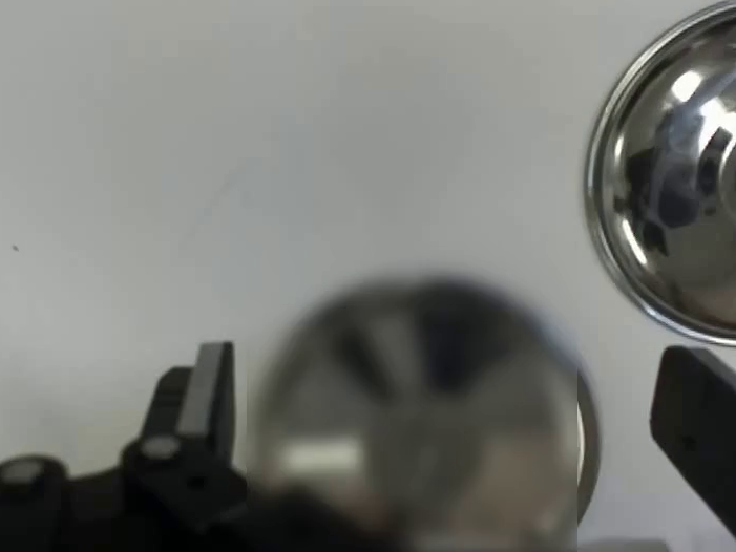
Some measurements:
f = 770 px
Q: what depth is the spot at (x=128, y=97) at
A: 8.3 in
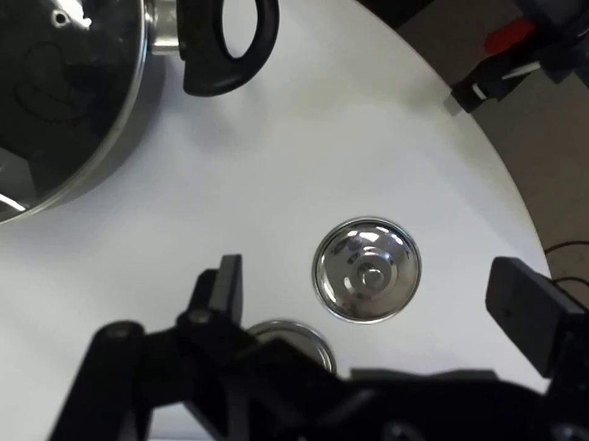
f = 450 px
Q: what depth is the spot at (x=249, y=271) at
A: 15.1 in
